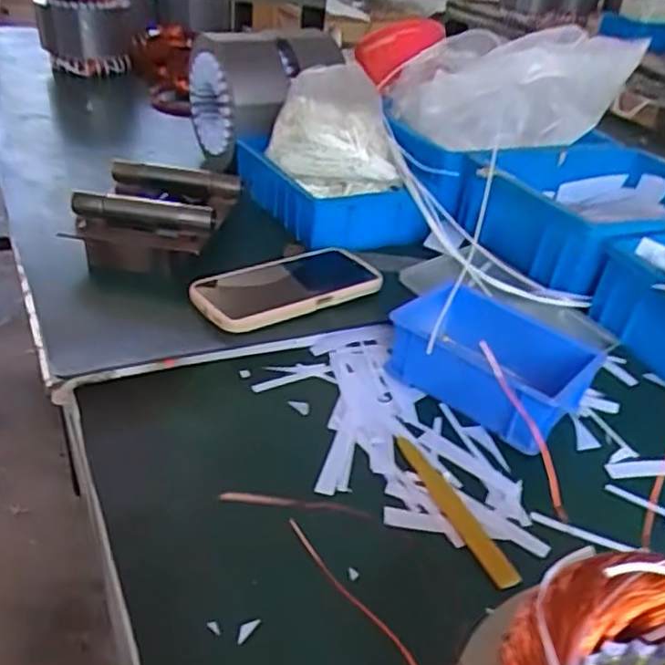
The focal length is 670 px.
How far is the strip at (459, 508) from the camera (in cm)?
43.9
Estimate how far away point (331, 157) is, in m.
0.655
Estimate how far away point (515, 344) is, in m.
0.496
